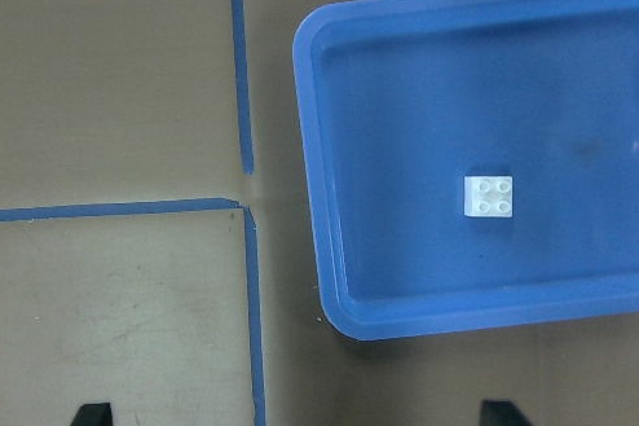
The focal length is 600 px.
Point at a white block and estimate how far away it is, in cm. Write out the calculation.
Pixel: (489, 193)
Endpoints: (465, 196), (511, 196)
Size in the image = 511 - 465 = 46 px
True size ≈ 3.6 cm
Depth = focal length × true size / size in the image = 600 × 3.6 / 46 = 47.0 cm
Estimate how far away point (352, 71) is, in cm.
50.1
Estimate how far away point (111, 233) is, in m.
0.51
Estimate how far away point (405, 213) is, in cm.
50.3
